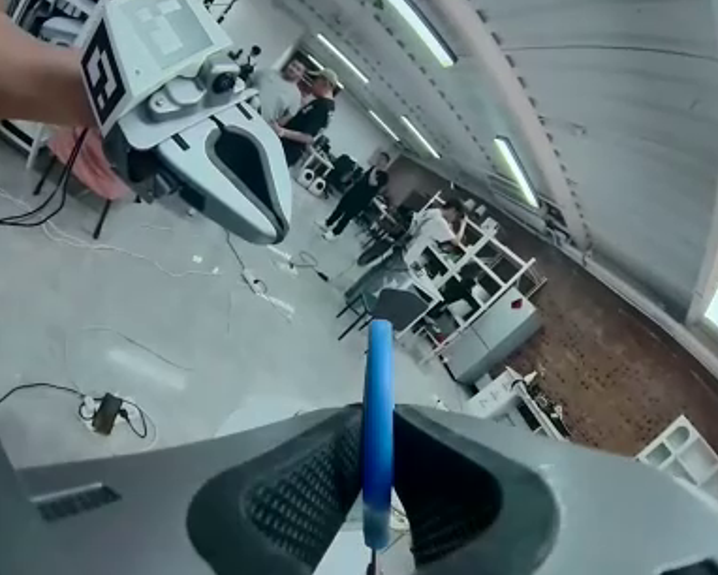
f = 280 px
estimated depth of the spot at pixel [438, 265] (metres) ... 7.17
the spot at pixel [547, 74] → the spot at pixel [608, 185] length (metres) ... 1.85
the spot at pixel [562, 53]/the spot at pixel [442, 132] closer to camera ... spot at pixel [562, 53]
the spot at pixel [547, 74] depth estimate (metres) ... 2.36
